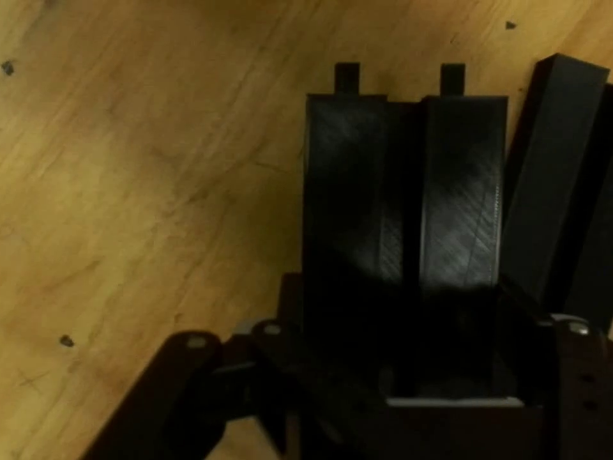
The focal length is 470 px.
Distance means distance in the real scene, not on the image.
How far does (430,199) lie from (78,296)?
0.152 metres

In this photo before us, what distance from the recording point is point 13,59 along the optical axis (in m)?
0.188

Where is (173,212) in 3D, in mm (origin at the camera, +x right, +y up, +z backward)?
(-57, 8, -201)

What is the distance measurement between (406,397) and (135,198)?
134mm

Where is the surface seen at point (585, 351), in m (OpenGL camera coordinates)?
(0.067, -0.029, -0.111)

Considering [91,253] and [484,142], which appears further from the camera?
[91,253]

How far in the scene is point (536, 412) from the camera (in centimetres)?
9.4

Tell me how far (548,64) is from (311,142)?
12.7cm

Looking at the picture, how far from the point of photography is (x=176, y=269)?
0.204 metres

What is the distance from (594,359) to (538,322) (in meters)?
0.025

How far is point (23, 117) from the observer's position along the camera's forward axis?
0.626 feet

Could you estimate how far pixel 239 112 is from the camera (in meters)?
0.200

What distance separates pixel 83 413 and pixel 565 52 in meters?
0.268

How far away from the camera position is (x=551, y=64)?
0.200 metres

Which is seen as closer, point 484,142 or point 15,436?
point 484,142

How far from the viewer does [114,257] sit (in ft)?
0.659

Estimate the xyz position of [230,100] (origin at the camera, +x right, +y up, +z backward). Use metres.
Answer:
(-0.032, 0.055, -0.199)

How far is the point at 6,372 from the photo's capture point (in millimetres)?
201

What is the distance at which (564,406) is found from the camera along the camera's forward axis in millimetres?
87

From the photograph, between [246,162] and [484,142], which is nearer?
[484,142]
